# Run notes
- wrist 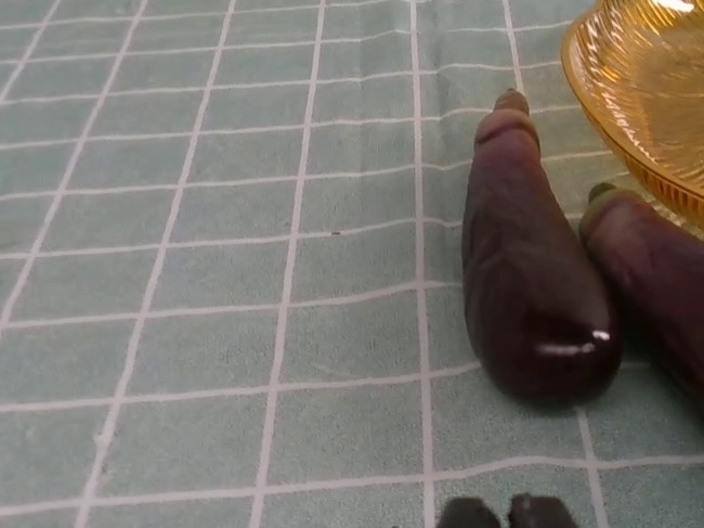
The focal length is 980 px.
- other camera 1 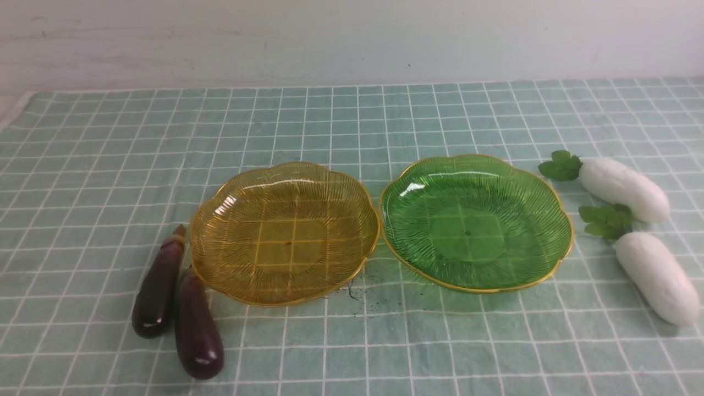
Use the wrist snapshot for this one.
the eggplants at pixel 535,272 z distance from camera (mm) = 270
